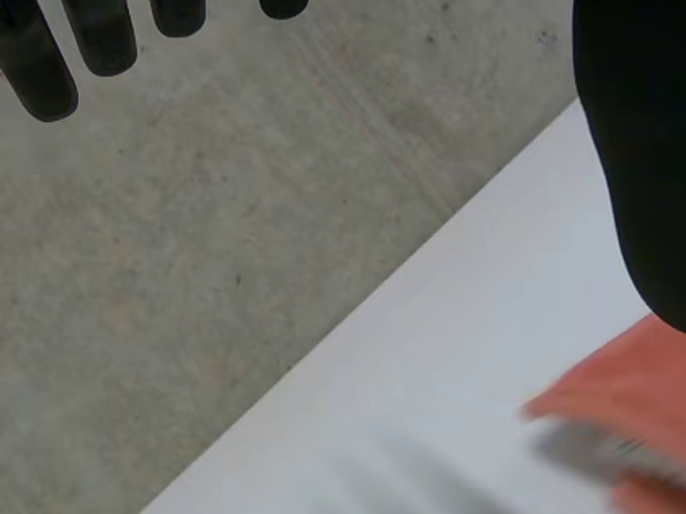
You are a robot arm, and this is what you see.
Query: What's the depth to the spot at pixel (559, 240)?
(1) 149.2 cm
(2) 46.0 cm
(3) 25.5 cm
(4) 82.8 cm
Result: 2
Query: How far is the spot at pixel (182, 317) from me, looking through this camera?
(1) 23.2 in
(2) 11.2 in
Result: 1
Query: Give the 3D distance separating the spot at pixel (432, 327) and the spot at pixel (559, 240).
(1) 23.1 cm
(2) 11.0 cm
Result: 2
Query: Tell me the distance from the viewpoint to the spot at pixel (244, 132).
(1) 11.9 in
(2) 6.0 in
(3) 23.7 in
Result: 3
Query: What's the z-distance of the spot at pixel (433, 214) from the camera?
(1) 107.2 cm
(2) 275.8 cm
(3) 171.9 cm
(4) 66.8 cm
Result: 4
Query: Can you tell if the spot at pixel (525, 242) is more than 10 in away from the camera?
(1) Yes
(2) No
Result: 1
